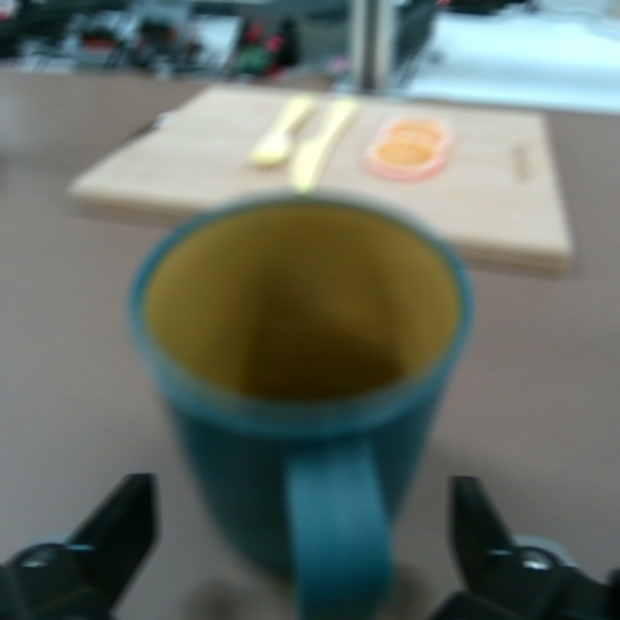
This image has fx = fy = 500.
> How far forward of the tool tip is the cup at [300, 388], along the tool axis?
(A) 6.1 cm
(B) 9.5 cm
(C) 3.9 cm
(C)
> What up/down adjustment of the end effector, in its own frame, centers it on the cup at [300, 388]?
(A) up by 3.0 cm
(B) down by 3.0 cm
(A)
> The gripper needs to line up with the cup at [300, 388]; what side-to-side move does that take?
left by 0.4 cm
